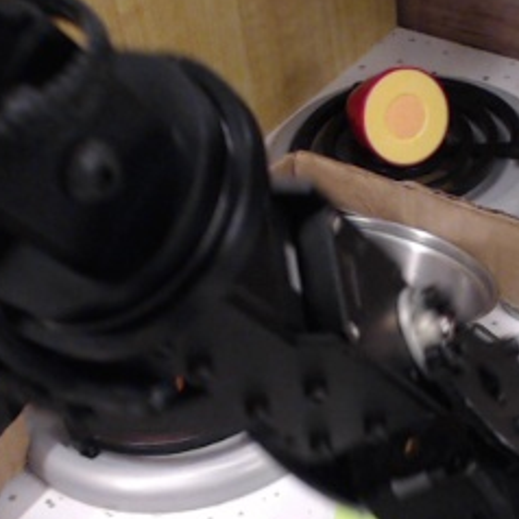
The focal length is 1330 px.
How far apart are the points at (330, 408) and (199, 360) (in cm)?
3.3
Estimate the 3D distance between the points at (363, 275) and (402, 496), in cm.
6.8
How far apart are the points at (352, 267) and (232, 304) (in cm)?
4.2
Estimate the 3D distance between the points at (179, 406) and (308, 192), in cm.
4.3
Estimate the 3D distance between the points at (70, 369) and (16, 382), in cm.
1.8
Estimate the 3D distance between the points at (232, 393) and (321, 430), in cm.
2.6
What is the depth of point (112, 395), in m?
0.213
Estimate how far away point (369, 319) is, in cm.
22.9
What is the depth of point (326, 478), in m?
0.290
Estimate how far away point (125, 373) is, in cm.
20.7
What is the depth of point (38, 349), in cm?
19.2
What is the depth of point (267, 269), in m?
0.211
